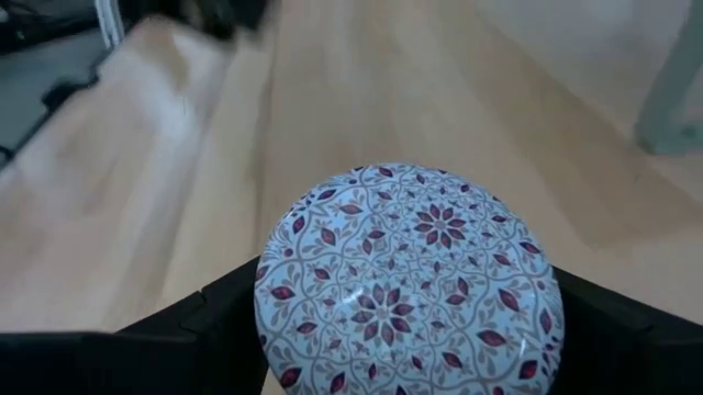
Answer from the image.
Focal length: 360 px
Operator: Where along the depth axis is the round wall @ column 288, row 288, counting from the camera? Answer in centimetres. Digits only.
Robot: 7
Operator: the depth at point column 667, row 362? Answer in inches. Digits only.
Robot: 2
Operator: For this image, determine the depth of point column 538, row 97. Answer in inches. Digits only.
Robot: 8
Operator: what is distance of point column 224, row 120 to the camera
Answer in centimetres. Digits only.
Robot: 27
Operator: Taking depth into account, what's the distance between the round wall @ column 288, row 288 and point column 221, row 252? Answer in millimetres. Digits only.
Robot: 122
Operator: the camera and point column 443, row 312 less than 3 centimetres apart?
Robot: no
